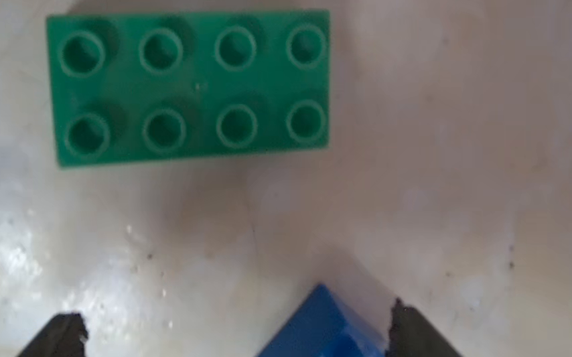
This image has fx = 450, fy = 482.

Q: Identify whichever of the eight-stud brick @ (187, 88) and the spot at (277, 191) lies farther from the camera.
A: spot at (277, 191)
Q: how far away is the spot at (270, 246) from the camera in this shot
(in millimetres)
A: 138
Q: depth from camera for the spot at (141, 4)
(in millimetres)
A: 107
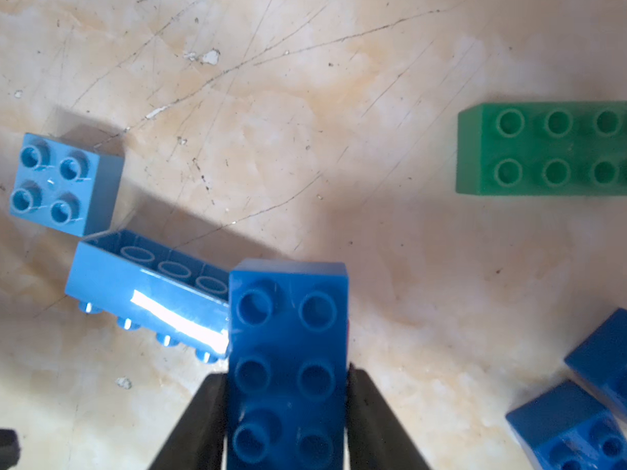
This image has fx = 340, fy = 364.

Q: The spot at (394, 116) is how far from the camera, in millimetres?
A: 146
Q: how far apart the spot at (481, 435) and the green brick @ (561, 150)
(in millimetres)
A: 116
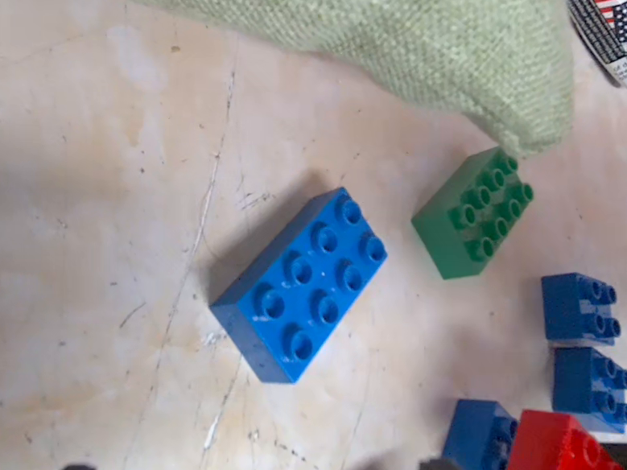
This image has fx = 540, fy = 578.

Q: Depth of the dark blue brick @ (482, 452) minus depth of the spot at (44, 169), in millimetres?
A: 79
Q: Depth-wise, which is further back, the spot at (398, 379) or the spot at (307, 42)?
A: spot at (398, 379)
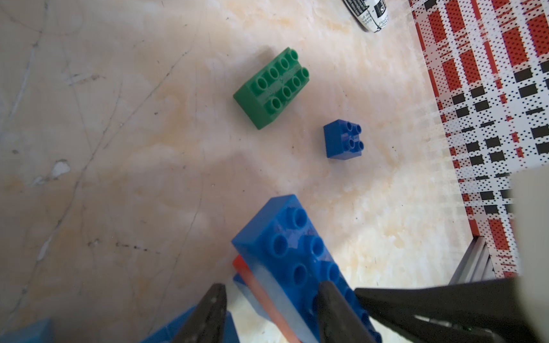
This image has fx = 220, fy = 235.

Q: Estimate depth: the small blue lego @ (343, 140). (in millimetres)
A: 208
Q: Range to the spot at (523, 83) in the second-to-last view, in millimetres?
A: 143
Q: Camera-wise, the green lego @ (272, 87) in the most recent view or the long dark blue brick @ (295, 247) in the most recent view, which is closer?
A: long dark blue brick
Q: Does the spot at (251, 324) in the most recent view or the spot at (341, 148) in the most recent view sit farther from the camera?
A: spot at (341, 148) in the most recent view
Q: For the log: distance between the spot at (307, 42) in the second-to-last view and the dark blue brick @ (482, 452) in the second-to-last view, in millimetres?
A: 173
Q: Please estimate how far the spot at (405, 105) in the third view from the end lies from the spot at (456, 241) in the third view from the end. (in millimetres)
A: 58
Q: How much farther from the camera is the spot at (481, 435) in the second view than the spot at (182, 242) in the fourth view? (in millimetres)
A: 43
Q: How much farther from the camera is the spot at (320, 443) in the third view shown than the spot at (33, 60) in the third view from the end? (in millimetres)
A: 70
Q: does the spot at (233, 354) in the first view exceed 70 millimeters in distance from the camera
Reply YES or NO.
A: YES.
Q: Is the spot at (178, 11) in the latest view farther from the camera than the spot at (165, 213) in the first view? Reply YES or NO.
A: YES.
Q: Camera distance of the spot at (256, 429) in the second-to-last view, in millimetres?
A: 189
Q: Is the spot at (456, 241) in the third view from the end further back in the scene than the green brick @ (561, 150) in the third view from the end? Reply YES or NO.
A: YES.
